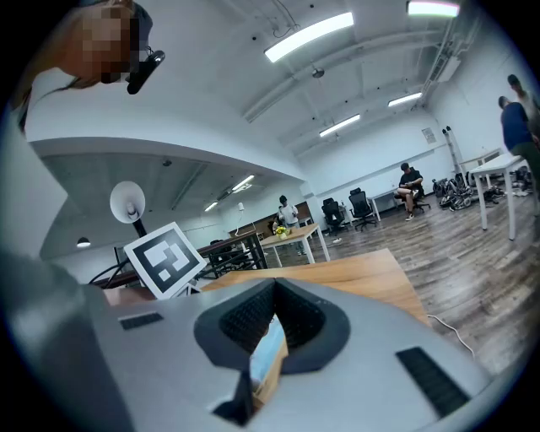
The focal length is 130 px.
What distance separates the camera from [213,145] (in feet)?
5.16

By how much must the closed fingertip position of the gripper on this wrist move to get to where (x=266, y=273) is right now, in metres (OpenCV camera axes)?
(-0.032, 0.292, 0.603)

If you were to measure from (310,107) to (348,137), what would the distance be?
2.05 metres

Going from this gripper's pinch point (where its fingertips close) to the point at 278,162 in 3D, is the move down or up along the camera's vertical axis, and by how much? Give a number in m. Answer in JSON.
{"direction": "up", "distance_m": 1.423}

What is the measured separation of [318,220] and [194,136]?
4.76 meters

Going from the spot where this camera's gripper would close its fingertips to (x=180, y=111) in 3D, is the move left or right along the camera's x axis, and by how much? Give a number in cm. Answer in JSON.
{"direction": "left", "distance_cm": 124.2}

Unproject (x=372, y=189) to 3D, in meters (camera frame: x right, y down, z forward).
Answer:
(3.503, -0.903, 3.788)

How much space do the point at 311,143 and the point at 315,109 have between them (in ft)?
5.01

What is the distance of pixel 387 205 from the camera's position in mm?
3608

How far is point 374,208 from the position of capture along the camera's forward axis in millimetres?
3708

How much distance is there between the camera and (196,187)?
4.78 m

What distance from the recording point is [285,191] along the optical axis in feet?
17.99

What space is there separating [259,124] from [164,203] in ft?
18.19

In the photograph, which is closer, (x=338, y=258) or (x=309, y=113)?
(x=338, y=258)

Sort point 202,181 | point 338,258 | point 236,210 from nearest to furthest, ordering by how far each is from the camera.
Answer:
point 338,258 → point 202,181 → point 236,210

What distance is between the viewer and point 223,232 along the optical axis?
6591 millimetres

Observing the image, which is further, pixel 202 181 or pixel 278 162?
pixel 202 181

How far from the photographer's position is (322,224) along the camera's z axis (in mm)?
4878

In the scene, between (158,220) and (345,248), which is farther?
(158,220)

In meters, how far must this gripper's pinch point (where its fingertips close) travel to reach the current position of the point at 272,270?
0.69

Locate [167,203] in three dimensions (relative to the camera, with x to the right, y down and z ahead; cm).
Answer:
(-508.8, -54.6, 513.9)

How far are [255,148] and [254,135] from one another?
1.450 feet

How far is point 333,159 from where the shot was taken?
4.25m

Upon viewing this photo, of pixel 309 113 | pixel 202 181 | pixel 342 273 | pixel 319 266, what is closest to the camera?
pixel 342 273

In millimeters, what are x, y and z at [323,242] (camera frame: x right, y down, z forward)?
(905, 492, 2168)

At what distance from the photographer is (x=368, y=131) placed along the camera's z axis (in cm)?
339.6

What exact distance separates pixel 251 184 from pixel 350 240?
4311 mm
